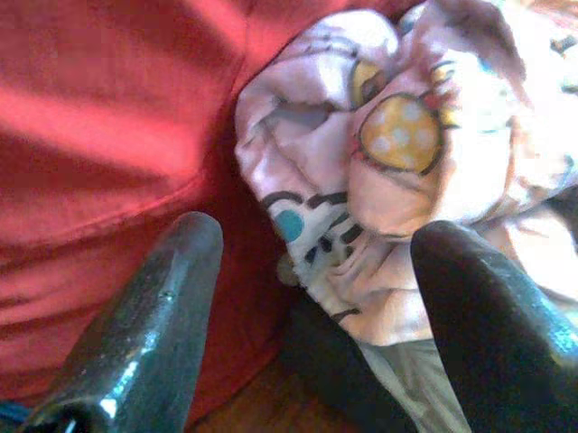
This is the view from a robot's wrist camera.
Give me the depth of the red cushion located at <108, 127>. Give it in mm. Around 208 mm.
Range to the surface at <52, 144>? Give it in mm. 184 mm.
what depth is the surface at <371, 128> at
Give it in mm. That's 275 mm.
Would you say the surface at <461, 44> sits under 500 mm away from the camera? yes
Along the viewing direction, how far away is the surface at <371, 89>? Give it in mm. Its depth is about 303 mm.
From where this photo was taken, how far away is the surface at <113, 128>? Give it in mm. The camera is 210 mm from the surface at <113, 128>.
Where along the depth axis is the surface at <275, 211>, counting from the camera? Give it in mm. I'd say 302 mm.
